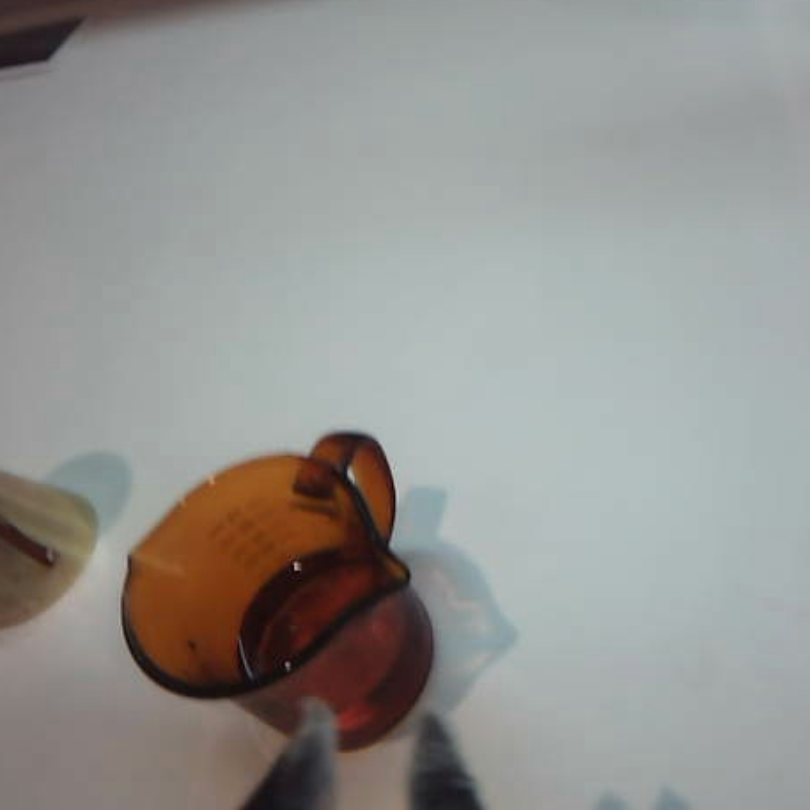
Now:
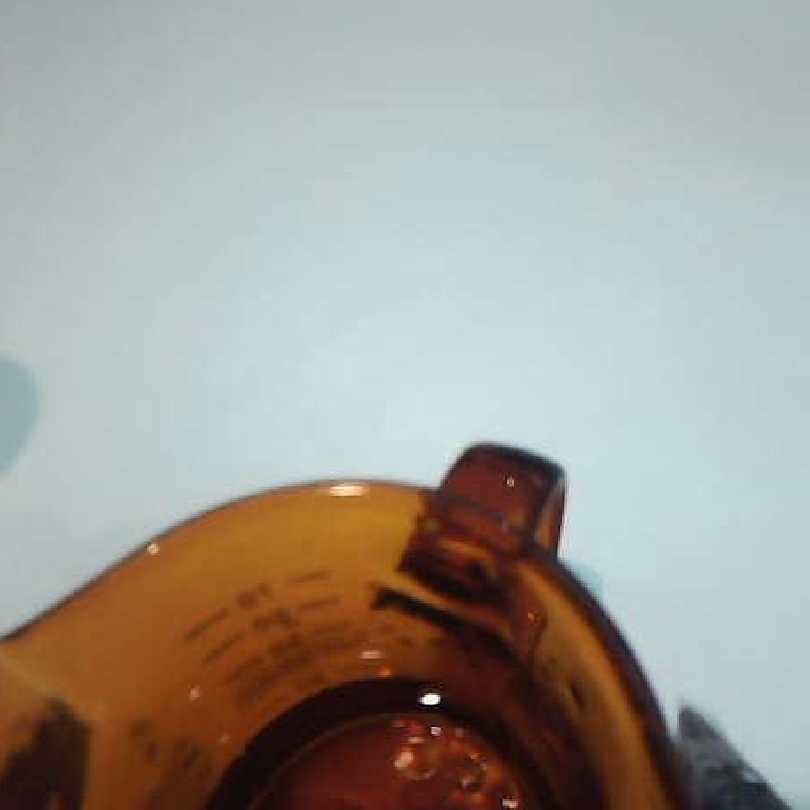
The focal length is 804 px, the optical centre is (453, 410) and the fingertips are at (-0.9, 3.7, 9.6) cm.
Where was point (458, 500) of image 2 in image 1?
[314, 458]
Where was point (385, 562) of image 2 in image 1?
[288, 489]
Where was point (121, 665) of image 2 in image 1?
[185, 550]
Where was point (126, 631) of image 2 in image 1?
[184, 536]
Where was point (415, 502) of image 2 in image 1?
[296, 458]
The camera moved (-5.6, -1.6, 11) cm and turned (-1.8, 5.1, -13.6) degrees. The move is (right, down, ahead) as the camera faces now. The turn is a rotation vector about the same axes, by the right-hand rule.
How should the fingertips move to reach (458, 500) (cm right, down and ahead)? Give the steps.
Same point in image 1: (314, 458)
Lens distortion: small
Corrected for the turn = (314, 458) rotated by (1.8, -5.1, 13.6) degrees = (235, 390)
Disparity in x = 235 - 458 = -223 px
Pixels from centre = 235 - 453 = -218 px
Depth = (focal length * move right - pixels from centre * move ahead) / disparity = (804 * (-5.6) - (-218) * 11) / (-223) = (-4502.4 - (-2398)) / (-223) = -2104.4 / (-223) = 9.4 cm
Right of the camera = (x - centre x) * depth / focal length = (458 - 453) * 9.4 / 804 = 0.1 cm
Down from the camera = (y - centre y) * depth / focal length = (500 - 410) * 9.4 / 804 = 1.1 cm
From the fingertips = (right, down, depth) - fingertips = (0.1, 1.1, 9.4) - (-0.9, 3.7, 9.6) = (1.0, -2.6, -0.2) cm
Between the fingers? no
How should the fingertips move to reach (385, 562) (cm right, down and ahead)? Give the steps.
Same point in image 1: (288, 489)
Lens distortion: small
Corrected for the turn = (288, 489) rotated by (1.8, -5.1, 13.6) degrees = (201, 415)
Disparity in x = 201 - 385 = -184 px
Pixels from centre = 201 - 453 = -252 px
Depth = (focal length * move right - pixels from centre * move ahead) / disparity = (804 * (-5.6) - (-252) * 11) / (-184) = (-4502.4 - (-2772)) / (-184) = -1730.4 / (-184) = 9.4 cm
Right of the camera = (x - centre x) * depth / focal length = (385 - 453) * 9.4 / 804 = -0.8 cm
Down from the camera = (y - centre y) * depth / focal length = (562 - 410) * 9.4 / 804 = 1.8 cm
From the fingertips = (right, down, depth) - fingertips = (-0.8, 1.8, 9.4) - (-0.9, 3.7, 9.6) = (0.1, -1.9, -0.2) cm
Between the fingers? maybe
